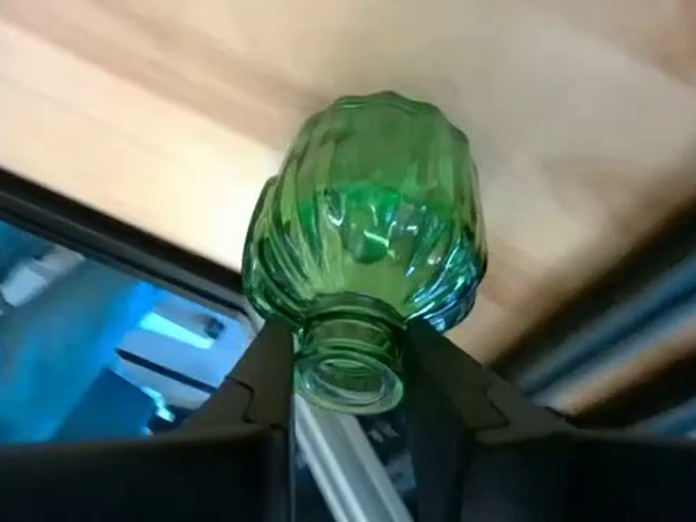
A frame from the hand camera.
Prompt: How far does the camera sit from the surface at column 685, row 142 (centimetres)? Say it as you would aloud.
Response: Fifteen centimetres.

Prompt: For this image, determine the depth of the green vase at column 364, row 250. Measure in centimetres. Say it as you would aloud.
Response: Ten centimetres.

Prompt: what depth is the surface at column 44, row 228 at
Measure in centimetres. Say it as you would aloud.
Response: Twenty centimetres.

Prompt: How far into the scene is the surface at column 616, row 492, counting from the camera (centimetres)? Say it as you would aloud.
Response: Four centimetres.

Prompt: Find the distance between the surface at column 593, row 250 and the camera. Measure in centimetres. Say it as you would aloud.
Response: Eighteen centimetres.

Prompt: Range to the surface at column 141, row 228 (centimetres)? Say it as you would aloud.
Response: Twenty centimetres.

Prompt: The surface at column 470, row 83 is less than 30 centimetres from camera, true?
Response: Yes.

